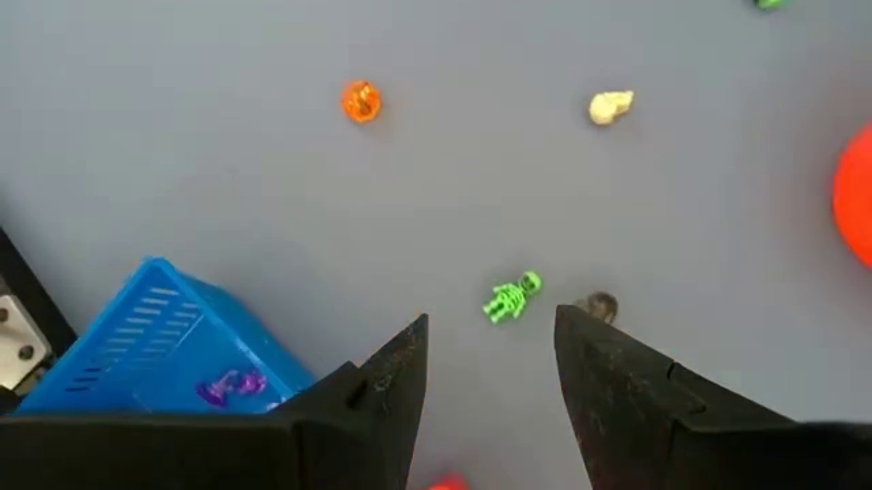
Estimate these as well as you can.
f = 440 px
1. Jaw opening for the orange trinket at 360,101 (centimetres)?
2.4 cm
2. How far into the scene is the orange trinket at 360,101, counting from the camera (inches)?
10.4 in
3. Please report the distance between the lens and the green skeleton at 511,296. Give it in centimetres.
24.0 cm
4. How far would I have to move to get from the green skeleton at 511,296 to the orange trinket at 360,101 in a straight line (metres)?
0.145 m
